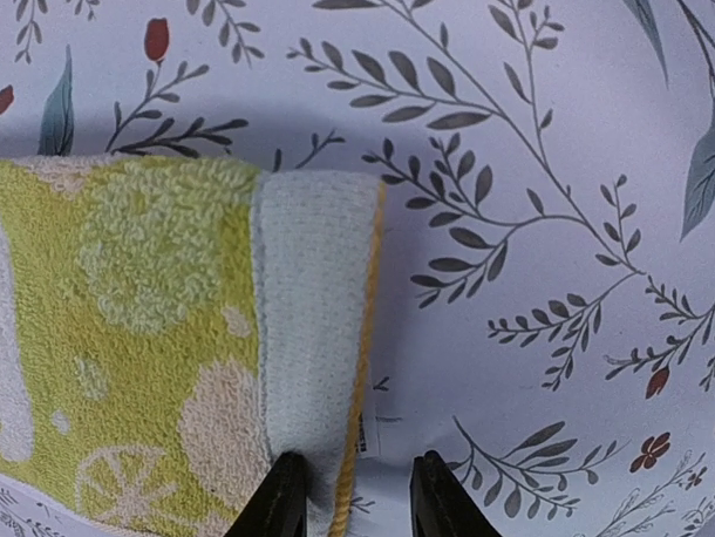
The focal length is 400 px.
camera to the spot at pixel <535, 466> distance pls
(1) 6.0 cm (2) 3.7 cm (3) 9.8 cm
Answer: (3)
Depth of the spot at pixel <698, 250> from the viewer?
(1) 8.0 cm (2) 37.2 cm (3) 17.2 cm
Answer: (1)
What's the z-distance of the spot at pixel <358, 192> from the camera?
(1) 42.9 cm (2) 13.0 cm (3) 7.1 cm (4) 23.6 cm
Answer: (3)
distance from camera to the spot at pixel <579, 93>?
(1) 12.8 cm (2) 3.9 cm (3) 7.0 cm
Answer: (3)
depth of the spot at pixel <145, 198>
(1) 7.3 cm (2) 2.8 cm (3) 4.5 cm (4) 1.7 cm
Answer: (1)
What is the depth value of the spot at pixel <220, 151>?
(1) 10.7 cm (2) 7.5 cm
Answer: (2)
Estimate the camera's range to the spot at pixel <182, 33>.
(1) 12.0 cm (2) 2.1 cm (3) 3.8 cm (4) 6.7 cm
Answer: (4)
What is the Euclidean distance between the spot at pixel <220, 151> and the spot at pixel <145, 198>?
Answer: 1.8 cm
